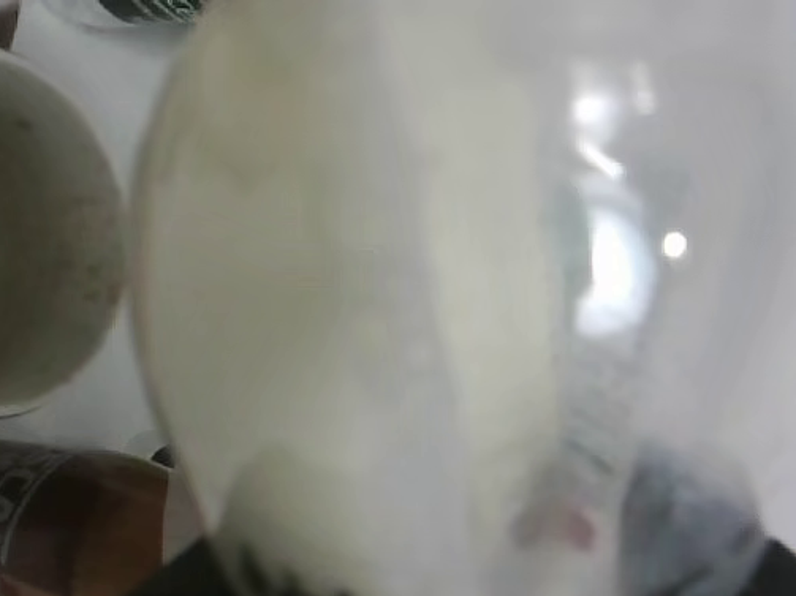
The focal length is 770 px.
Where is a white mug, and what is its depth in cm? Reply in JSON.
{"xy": [51, 233], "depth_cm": 20.3}
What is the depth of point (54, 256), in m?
0.20
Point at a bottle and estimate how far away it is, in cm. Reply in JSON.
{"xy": [79, 528], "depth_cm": 19.3}
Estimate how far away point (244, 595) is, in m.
0.08
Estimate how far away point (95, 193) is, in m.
0.20
